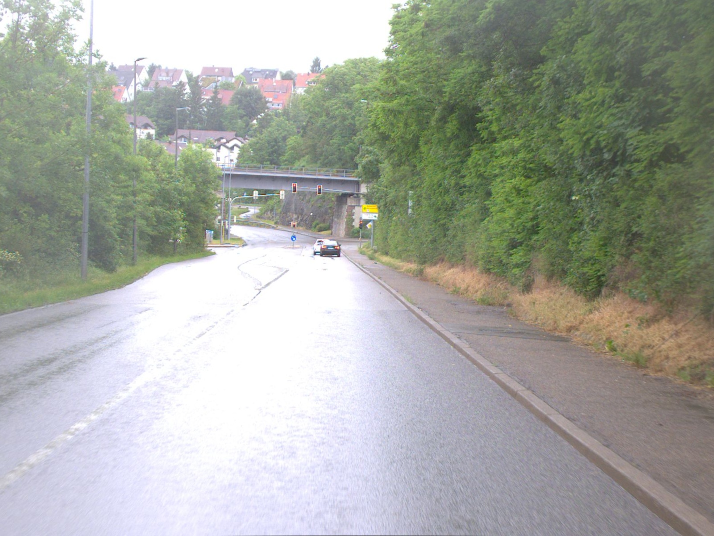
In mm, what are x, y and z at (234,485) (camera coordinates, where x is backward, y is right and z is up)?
(-9651, -771, -1361)

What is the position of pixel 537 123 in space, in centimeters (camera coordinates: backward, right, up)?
(-3491, 413, 328)

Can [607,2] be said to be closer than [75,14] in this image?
Yes

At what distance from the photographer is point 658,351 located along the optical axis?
20.1 m

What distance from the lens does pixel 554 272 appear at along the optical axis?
112ft

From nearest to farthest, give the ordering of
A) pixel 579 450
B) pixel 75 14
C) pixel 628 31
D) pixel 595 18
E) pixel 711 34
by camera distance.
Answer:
pixel 579 450 < pixel 711 34 < pixel 628 31 < pixel 595 18 < pixel 75 14

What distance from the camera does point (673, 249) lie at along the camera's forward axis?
22224 millimetres

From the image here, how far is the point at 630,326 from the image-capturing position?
77.7 feet

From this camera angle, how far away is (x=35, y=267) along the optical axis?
43073mm

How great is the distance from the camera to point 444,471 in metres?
10.4

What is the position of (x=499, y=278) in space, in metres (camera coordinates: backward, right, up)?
(-44.14, 4.10, -0.28)

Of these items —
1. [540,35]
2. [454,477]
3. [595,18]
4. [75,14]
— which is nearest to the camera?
[454,477]

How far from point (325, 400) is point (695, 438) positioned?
4.01 meters

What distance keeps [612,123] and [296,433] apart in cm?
1503

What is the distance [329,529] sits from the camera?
8289 millimetres

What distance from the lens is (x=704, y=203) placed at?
21.6 metres

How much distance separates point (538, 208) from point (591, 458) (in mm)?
26301

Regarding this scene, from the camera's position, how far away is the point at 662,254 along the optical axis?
903 inches

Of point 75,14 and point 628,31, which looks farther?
point 75,14

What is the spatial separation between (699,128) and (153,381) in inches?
332

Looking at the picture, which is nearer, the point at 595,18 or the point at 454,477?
the point at 454,477

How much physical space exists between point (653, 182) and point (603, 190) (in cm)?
506

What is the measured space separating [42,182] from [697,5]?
22.3 metres
